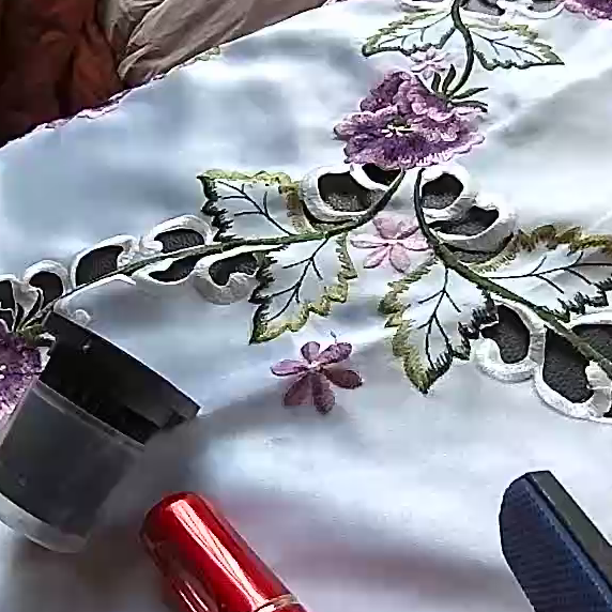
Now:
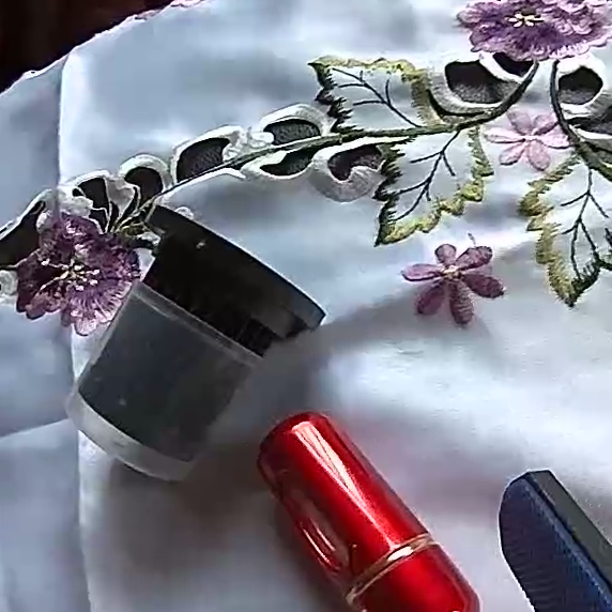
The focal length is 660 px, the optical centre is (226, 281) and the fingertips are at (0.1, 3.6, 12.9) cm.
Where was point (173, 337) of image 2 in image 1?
[64, 428]
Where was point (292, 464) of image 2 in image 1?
[168, 537]
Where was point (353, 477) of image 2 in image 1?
[223, 547]
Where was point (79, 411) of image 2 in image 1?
out of view
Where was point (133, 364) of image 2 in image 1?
[30, 452]
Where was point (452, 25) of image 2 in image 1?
[329, 137]
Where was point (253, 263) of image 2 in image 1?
[134, 364]
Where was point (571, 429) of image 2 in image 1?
[426, 501]
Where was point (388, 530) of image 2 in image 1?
[253, 591]
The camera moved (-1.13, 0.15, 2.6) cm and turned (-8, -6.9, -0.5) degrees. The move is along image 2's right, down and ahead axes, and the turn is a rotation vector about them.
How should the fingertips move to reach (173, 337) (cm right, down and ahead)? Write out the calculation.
In image 1: (64, 428)
Lens distortion: too large to triangulate
Depth: about 16.8 cm
Right of the camera = (x - centre x) * depth / focal length = (173 - 226) * 16.8 / 660 = -1.3 cm
Down from the camera = (y - centre y) * depth / focal length = (337 - 281) * 16.8 / 660 = 1.4 cm
From the fingertips = (right, down, depth) - fingertips = (-1.3, 1.4, 16.8) - (0.1, 3.6, 12.9) = (-1.4, -2.2, 3.9) cm
Between the fingers? no
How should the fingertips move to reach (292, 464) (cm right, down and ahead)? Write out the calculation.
In image 1: (168, 537)
Lens distortion: too large to triangulate
Depth: about 16.1 cm
Right of the camera: about 1.7 cm
Down from the camera: about 4.6 cm
From the fingertips = (right, down, depth) - fingertips = (1.7, 4.6, 16.1) - (0.1, 3.6, 12.9) = (1.6, 1.0, 3.2) cm
Between the fingers? no
